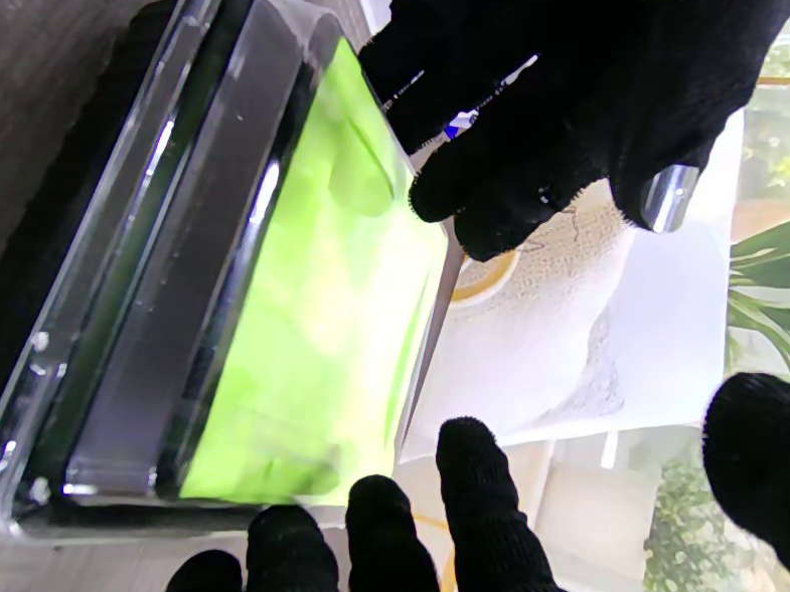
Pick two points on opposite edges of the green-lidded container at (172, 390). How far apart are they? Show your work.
Real span ≈ 14.8 cm
Edge pixels: (101, 539), (358, 65)
Apparent span = √((358 - 101)² + (539 - 65)²) = 539 px
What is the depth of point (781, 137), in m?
0.40
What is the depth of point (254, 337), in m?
0.14
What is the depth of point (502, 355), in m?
0.41
